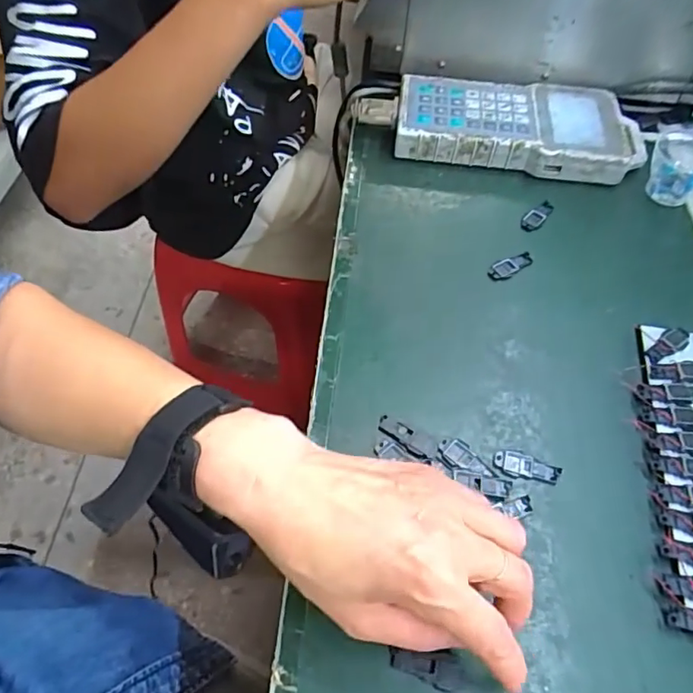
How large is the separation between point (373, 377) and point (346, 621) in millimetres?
162

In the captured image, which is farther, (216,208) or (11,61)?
(216,208)

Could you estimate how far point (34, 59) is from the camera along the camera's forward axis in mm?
434

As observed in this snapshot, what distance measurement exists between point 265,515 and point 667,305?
345 mm

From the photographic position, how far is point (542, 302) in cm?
41.5

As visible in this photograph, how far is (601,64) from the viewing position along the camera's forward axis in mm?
536

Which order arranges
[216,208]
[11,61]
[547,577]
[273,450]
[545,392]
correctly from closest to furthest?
[273,450], [547,577], [545,392], [11,61], [216,208]

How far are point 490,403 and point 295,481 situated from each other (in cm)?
16.4

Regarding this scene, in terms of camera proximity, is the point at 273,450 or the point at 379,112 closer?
the point at 273,450

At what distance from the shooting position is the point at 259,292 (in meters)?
0.850

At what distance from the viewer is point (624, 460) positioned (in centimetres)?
34.1

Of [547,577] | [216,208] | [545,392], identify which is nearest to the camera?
[547,577]

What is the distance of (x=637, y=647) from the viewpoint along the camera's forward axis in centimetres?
28.7

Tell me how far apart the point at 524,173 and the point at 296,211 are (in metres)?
0.300

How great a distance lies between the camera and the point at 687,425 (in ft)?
1.151

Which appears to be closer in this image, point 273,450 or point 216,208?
point 273,450

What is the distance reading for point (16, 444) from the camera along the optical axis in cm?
108.2

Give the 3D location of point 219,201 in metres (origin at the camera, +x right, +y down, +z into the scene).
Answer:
(-0.157, -0.179, 0.680)

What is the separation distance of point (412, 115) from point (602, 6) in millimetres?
195

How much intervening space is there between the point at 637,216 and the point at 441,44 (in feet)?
0.808

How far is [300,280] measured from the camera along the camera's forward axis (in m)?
0.805

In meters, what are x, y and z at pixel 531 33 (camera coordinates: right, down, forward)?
(0.173, -0.293, 0.512)

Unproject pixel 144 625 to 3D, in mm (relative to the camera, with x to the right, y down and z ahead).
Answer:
(-144, 200, 392)
